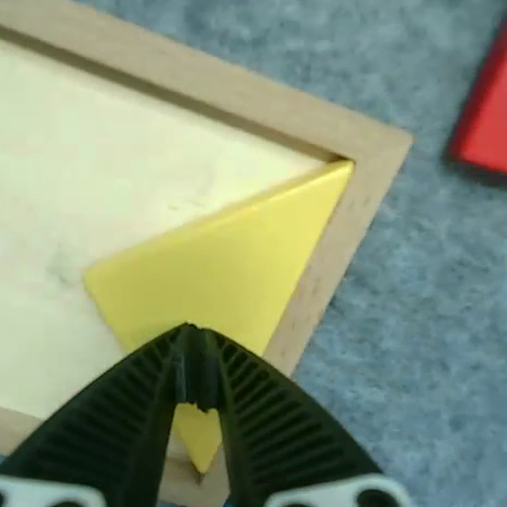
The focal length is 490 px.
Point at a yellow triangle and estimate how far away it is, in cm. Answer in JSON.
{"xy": [218, 259], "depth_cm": 11.4}
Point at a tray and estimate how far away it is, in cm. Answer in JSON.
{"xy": [196, 80], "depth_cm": 10.2}
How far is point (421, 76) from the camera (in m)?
0.11
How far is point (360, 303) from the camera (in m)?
0.13
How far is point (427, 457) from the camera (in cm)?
14.2
